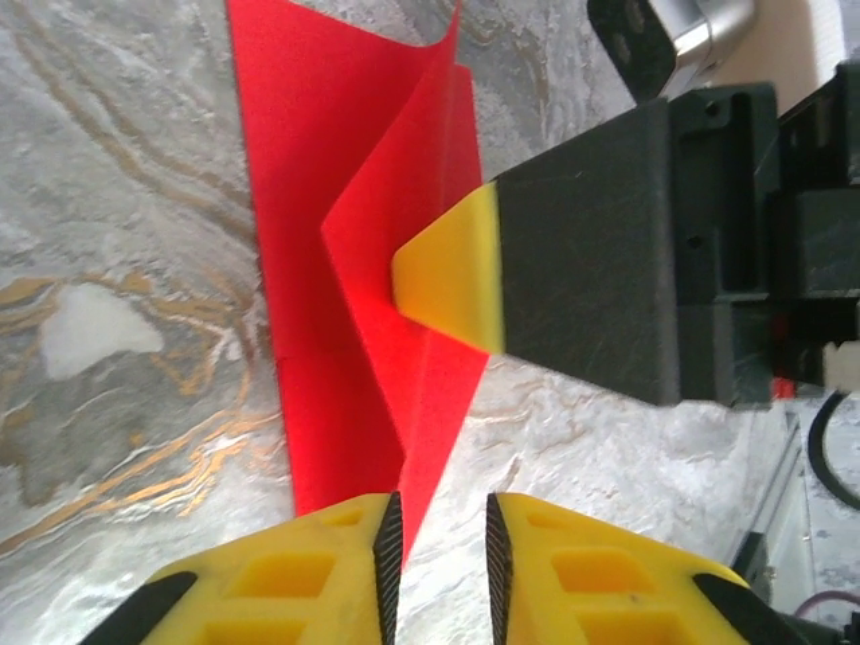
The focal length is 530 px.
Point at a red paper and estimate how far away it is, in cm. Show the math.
Location: (359, 120)
Endpoints: (347, 26), (412, 543)
Apparent size = √((412 − 347)² + (543 − 26)²) = 521 px
Real size ≈ 15.8 cm
Distance = focal length × real size / apparent size = 530 × 15.8 / 521 = 16.1 cm
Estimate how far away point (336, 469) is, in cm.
14.5
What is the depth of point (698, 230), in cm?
10.5
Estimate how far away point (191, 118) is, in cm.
12.2
